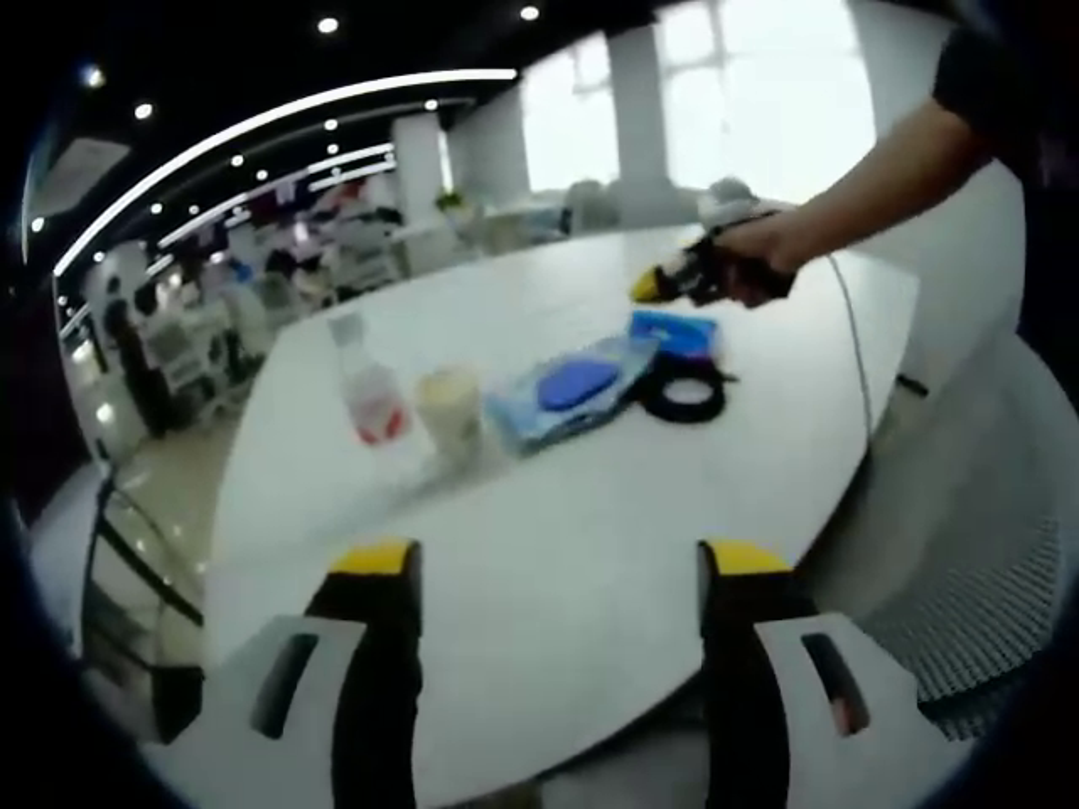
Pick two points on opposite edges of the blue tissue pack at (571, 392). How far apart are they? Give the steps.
Real size ≈ 19.9 cm
Endpoints: (494, 422), (649, 364)
Size in the image = √((649 − 494)² + (422 − 364)²) = 165 px
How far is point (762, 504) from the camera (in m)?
0.262
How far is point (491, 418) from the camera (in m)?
0.402
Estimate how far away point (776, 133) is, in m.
1.601
